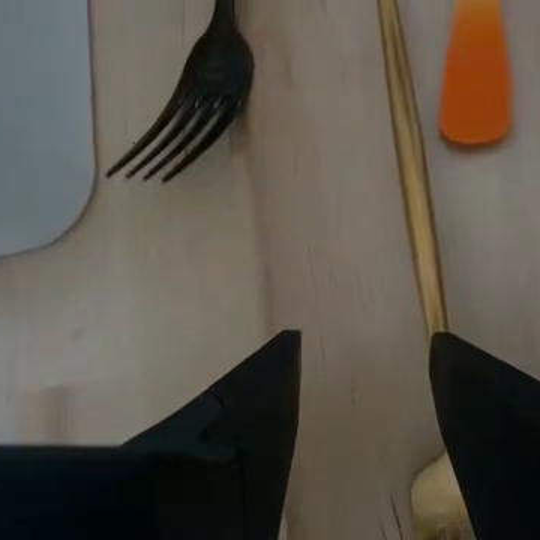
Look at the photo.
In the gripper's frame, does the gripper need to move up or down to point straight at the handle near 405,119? The gripper should go up.
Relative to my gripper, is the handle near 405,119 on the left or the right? Hmm, right.
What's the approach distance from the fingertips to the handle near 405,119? About 53 millimeters along the axis.
